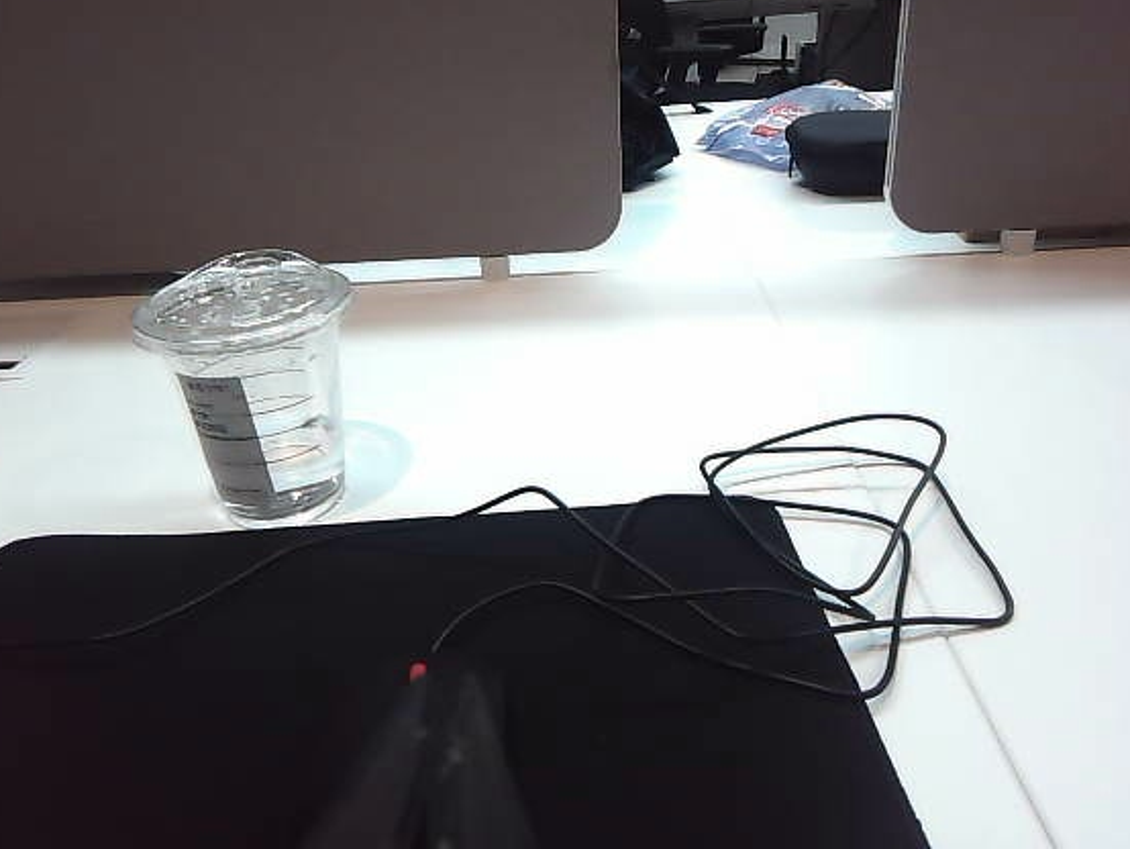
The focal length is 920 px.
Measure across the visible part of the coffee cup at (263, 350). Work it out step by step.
Real size: about 13.0 cm
Endpoints: (215, 259), (339, 493)
Apparent size = sqrt((339 - 215)^2 + (493 - 259)^2) = 265 px
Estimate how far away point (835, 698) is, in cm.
32.1
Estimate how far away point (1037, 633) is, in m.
0.35
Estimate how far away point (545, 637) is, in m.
0.36
